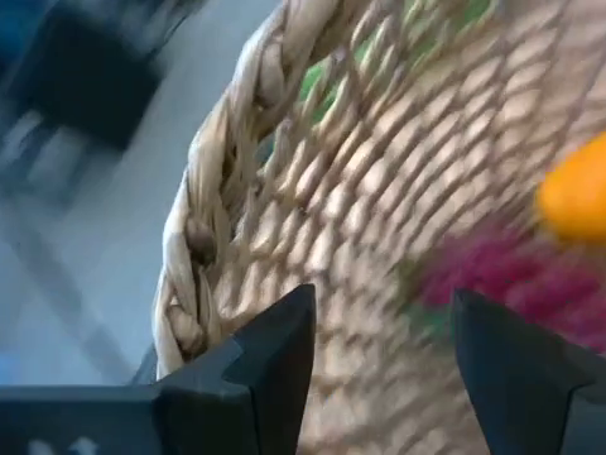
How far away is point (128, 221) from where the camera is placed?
2.324m

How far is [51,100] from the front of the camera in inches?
87.64

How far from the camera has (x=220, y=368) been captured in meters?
0.064

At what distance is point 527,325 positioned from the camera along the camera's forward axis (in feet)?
0.248

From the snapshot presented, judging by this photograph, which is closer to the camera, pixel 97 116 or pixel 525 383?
pixel 525 383

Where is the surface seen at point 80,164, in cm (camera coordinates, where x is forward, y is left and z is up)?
(282.3, 144.0, 40.6)

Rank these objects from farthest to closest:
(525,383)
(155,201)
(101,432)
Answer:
(155,201) > (525,383) > (101,432)

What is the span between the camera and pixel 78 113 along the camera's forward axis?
2328 mm

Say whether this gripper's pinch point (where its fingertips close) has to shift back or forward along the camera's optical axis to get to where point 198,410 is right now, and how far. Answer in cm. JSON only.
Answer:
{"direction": "back", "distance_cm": 6.5}

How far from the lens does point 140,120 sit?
8.415 ft

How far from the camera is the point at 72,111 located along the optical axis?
2.308 meters

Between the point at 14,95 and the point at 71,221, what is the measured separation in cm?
82.4

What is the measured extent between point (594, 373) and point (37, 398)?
7.0cm

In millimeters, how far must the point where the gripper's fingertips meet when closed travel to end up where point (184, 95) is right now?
2486

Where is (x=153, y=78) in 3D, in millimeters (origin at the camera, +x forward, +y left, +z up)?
(2543, 882, 884)

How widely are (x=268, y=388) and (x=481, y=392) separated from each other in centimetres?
4.8

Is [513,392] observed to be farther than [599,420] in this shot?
Yes

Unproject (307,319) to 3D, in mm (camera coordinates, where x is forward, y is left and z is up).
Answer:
(90, -1, -20)

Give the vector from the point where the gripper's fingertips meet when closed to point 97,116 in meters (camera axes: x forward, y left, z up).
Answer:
(2.289, 1.151, 0.633)

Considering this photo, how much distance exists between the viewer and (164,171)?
2271mm

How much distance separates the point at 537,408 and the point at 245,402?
0.153 ft

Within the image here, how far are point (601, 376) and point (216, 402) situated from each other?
0.055 m

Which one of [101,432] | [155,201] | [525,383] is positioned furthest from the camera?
[155,201]

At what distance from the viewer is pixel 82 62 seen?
2262mm

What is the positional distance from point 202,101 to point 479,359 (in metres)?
2.354

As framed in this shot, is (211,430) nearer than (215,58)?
Yes
